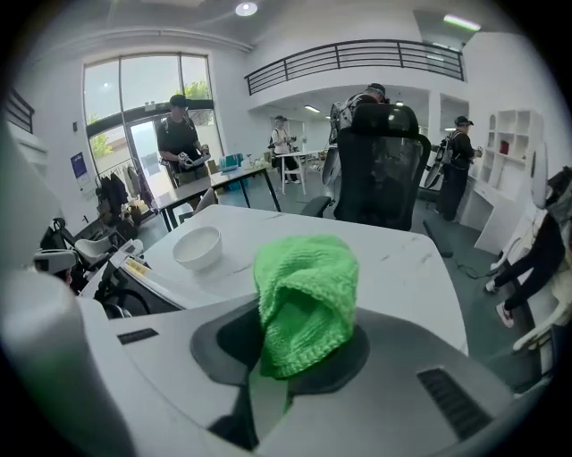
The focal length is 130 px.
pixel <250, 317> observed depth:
0.07 meters
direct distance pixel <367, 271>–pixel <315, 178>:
3.59 meters
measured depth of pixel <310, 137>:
4.61 meters
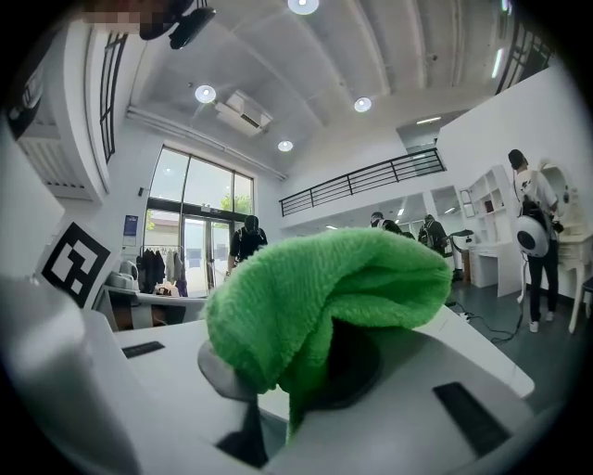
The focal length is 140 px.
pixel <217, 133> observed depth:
3.67 meters
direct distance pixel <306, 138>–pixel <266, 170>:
2.19 meters
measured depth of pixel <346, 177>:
4.46 meters
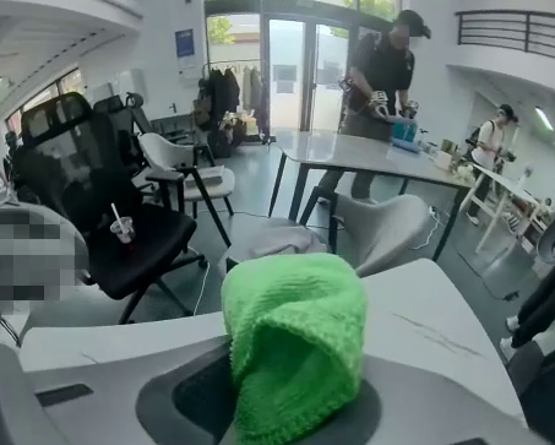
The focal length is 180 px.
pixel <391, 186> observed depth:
2.43 meters
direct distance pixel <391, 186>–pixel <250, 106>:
2.51 meters
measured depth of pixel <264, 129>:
3.31 meters
